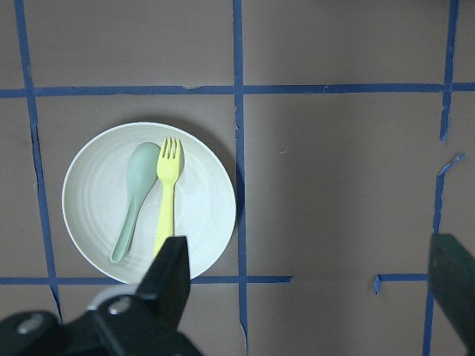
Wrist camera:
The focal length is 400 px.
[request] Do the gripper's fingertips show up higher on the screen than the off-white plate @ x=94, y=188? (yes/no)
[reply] no
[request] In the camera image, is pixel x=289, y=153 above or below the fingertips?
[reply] above
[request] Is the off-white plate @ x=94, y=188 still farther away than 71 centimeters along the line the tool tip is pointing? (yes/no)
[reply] no
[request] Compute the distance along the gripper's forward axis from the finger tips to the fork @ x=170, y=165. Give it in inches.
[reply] 11.7 inches
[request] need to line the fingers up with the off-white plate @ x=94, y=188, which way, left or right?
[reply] left
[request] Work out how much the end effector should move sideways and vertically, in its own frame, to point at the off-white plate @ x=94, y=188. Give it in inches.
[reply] 9.4 inches to the left, 2.9 inches down
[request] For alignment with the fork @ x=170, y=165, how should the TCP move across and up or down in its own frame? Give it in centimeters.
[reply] 14.3 centimeters to the left, 4.2 centimeters down
